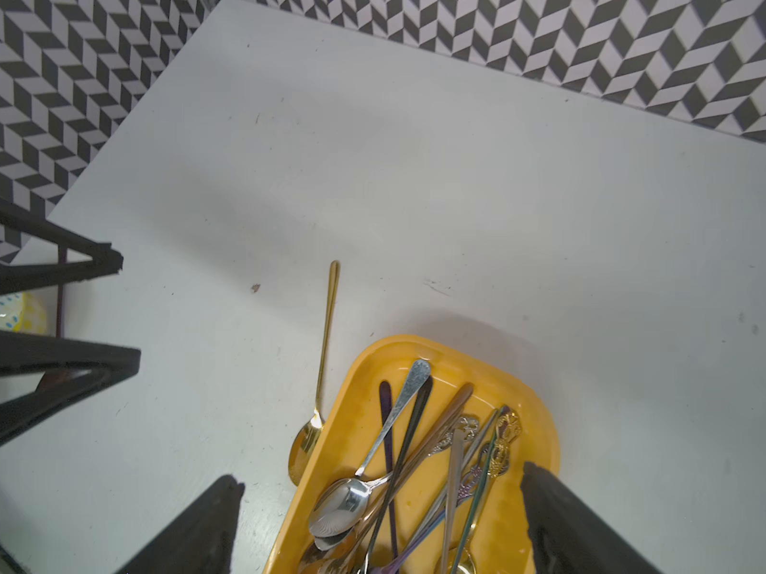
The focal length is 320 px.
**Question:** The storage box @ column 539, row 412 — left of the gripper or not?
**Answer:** no

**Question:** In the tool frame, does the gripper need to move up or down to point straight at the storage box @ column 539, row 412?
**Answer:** down

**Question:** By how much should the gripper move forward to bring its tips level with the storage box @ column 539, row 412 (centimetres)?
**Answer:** 11.4

